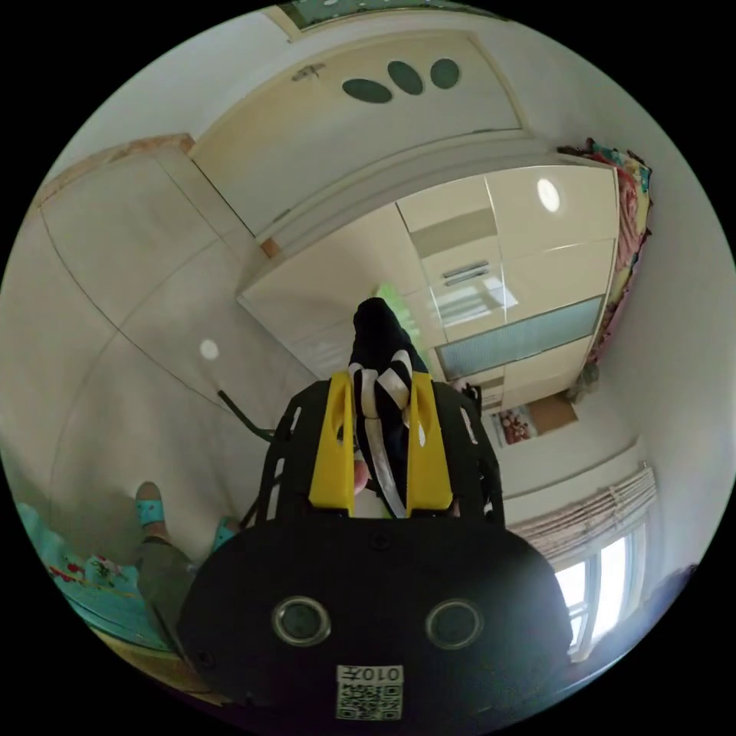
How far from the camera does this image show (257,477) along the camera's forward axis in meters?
0.989

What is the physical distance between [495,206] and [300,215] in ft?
4.436

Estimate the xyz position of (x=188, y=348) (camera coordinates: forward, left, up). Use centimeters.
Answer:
(82.5, 88.8, 13.1)

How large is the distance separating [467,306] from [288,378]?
1343 millimetres

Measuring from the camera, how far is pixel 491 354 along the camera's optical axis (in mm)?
1696

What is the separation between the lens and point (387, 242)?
981 millimetres

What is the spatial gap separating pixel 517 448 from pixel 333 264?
3056mm

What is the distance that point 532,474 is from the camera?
2131 millimetres

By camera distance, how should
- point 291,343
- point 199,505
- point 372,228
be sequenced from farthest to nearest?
point 291,343 → point 372,228 → point 199,505

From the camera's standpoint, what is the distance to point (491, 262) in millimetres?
1044

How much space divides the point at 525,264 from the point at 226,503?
2115 mm

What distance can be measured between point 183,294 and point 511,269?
1892 millimetres

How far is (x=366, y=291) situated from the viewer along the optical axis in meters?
1.193

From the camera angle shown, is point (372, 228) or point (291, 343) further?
point (291, 343)

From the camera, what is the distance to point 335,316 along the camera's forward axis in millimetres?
1343

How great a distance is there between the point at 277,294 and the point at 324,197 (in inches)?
33.57

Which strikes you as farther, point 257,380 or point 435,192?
point 257,380

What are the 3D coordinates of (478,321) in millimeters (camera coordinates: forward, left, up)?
(1413, -790, 387)

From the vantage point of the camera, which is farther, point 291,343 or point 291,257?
point 291,343

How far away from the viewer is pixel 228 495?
2.635 feet

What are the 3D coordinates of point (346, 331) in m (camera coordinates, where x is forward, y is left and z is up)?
(1.449, 0.157, 0.299)

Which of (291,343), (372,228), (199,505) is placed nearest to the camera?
(199,505)

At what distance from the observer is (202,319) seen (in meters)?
0.919
